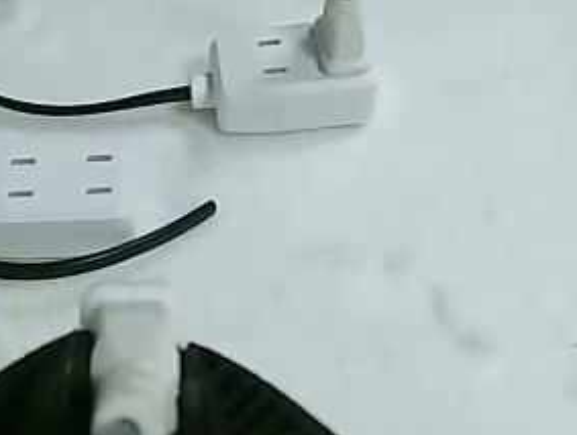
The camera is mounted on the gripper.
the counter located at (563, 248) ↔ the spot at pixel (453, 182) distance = 1.4 inches
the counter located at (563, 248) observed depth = 10.7 inches
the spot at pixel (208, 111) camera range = 11.6 inches
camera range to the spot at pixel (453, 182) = 11.1 inches
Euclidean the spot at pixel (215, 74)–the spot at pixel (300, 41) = 1.1 inches
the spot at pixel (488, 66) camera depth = 12.2 inches
